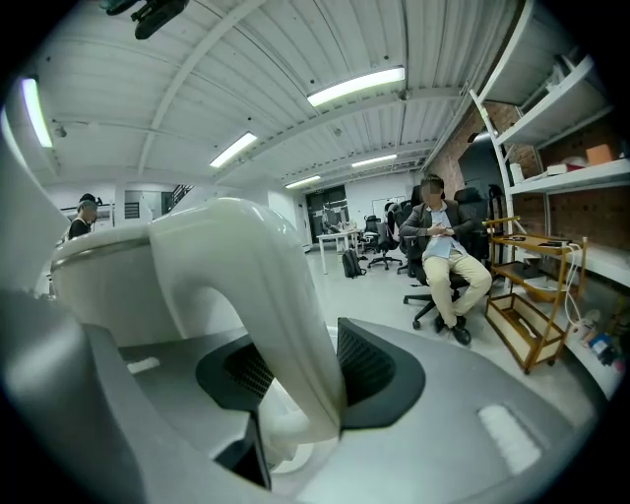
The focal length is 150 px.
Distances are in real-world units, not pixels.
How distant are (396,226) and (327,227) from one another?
127.3 centimetres

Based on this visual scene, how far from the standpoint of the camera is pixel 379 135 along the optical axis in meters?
2.75

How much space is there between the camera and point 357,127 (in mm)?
2466

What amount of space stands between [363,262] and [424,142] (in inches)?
141.59

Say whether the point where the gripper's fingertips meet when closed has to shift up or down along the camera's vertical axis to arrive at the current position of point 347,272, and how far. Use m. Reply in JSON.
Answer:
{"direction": "down", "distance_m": 0.325}

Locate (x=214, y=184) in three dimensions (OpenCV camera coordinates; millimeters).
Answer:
(-2788, -1833, 3550)

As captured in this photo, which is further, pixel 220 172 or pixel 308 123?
pixel 220 172

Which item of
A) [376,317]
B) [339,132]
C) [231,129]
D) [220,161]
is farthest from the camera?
[339,132]

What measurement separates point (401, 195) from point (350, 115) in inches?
127.34

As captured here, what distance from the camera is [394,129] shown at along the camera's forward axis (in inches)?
97.63

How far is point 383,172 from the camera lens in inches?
167.71

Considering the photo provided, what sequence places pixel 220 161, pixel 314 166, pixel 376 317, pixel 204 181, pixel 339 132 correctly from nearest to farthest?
pixel 376 317
pixel 220 161
pixel 339 132
pixel 204 181
pixel 314 166

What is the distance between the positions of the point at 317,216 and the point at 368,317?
168.70 inches

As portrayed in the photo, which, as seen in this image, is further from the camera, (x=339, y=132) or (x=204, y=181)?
(x=204, y=181)

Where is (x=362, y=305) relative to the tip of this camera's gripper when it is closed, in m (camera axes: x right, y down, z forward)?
(0.545, 0.556, 1.405)

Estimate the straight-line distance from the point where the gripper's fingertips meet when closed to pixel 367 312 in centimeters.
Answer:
149.1

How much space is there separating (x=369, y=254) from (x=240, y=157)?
13.262 ft

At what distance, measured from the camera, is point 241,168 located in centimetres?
345.3

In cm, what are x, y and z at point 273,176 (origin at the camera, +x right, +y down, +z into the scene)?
(-129.8, -237.3, 447.7)

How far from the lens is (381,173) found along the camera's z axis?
4286 mm

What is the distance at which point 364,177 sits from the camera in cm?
452.6

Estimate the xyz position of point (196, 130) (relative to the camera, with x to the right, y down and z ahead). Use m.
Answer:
(-1.934, -1.977, 1.676)

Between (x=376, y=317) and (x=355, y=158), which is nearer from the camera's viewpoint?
(x=376, y=317)

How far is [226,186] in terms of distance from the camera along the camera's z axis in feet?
13.01

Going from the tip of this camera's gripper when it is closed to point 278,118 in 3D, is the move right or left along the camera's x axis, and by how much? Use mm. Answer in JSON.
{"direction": "left", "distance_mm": 582}

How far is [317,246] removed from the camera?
5.59m

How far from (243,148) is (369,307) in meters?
3.63
